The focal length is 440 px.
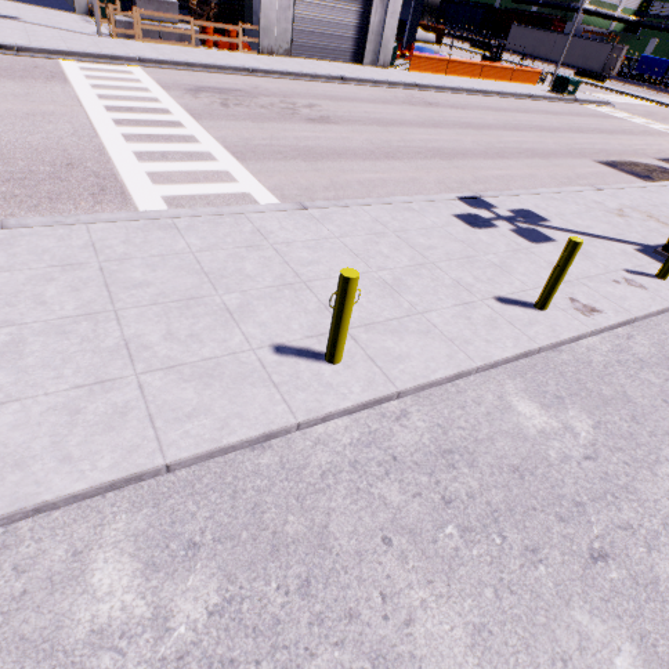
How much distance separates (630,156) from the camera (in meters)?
20.3

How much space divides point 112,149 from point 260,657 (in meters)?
11.3

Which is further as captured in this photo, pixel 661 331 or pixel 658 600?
pixel 661 331

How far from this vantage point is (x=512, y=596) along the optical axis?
3.49 metres

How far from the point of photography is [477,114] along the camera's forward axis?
75.5 ft

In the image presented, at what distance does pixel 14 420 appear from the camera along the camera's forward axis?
398 cm

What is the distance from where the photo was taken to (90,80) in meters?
15.9

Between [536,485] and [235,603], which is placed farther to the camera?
[536,485]

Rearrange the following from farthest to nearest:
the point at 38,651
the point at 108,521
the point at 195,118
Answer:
1. the point at 195,118
2. the point at 108,521
3. the point at 38,651

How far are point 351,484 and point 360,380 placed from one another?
4.39ft

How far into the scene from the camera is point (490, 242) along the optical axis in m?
9.10

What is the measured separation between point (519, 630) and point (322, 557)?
5.31 ft

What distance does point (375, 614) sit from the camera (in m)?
3.23

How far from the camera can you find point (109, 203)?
8465 millimetres

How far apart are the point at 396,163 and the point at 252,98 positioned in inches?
296

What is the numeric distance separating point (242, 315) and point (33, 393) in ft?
8.01

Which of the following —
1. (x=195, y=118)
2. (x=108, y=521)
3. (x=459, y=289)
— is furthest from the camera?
(x=195, y=118)

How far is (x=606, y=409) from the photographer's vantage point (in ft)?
18.4

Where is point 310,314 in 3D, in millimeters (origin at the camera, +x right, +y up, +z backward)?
(-331, 250, -6068)

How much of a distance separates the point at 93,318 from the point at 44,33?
72.1 ft

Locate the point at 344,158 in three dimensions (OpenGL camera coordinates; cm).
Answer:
(30, 505, -1322)

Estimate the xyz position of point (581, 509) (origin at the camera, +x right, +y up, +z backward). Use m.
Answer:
(2.46, -1.76, -4.30)

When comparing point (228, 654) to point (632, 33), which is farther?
point (632, 33)
